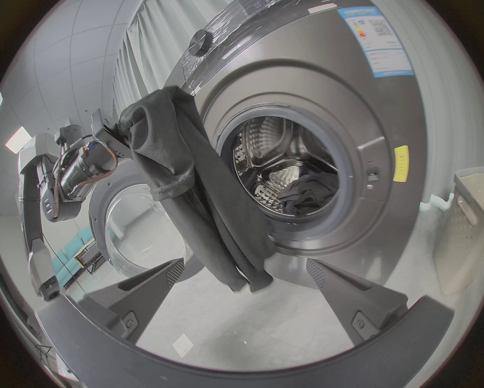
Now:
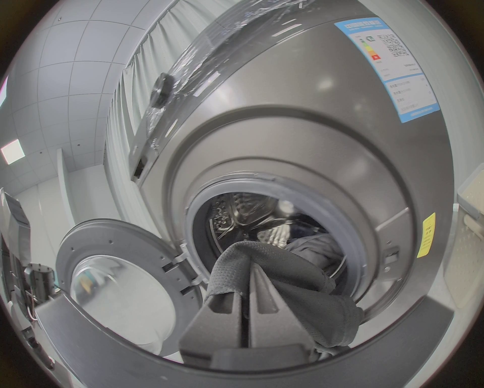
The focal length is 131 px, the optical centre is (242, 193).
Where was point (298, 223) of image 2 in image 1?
[307, 166]
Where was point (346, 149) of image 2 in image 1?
[337, 91]
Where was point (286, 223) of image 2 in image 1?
[297, 165]
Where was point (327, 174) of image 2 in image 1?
[324, 106]
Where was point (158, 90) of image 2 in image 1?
[199, 43]
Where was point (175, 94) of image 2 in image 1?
[216, 46]
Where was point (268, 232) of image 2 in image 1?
[280, 173]
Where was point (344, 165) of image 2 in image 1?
[335, 100]
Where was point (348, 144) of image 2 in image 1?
[338, 88]
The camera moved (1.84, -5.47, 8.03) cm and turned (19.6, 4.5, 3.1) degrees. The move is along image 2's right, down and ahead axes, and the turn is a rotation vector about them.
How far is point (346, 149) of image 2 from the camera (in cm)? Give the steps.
Same point in image 1: (337, 91)
Lens distortion: too large to triangulate
Depth ~ 9.3 cm
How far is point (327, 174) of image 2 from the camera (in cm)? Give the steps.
Same point in image 1: (324, 106)
Lens distortion: too large to triangulate
Depth ~ 11.1 cm
